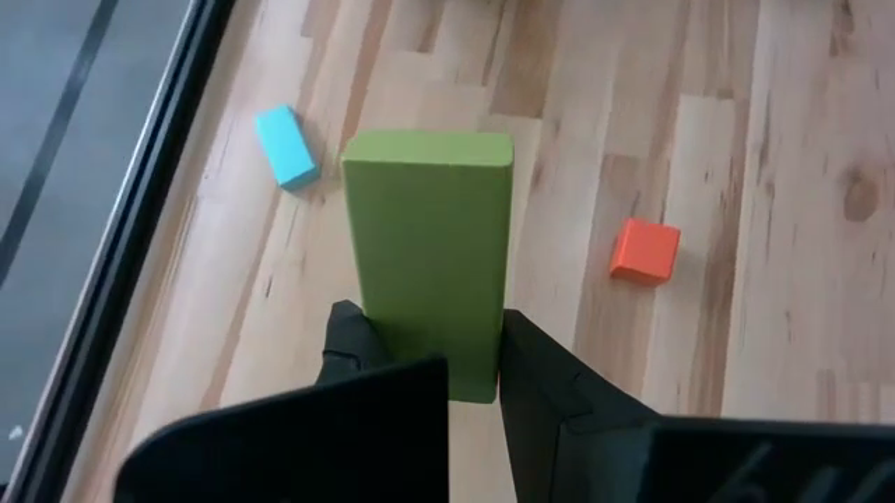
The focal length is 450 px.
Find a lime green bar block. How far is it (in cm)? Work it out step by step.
Location: (425, 245)
Edges: (356, 261), (507, 269)
Span in pixels = √((507 - 356)² + (269 - 261)²) = 151 px
Physical span ≈ 2.7 cm
Depth = focal length · physical span / span in pixels = 450 · 2.7 / 151 = 8.0 cm
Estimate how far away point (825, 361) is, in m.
0.248
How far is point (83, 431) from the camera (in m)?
0.310
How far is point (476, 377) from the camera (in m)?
0.096
